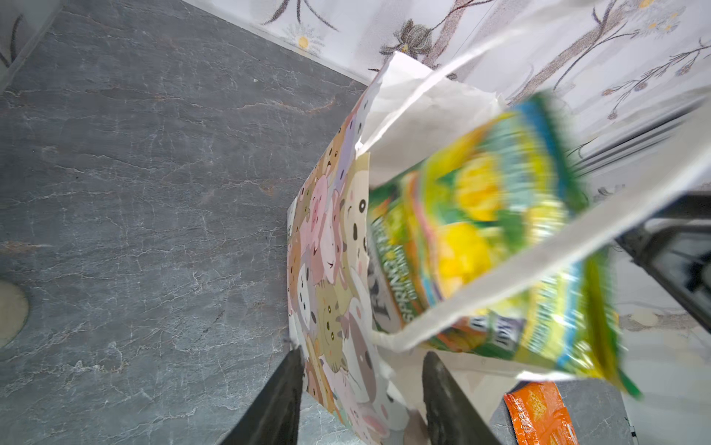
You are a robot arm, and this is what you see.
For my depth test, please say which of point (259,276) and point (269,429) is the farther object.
Point (259,276)
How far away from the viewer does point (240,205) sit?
~33.5 centimeters
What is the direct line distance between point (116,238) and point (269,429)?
~32.2 centimeters
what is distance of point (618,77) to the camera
~54.3 centimeters
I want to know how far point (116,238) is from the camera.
~27.0 centimeters
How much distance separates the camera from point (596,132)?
~68.5 centimeters
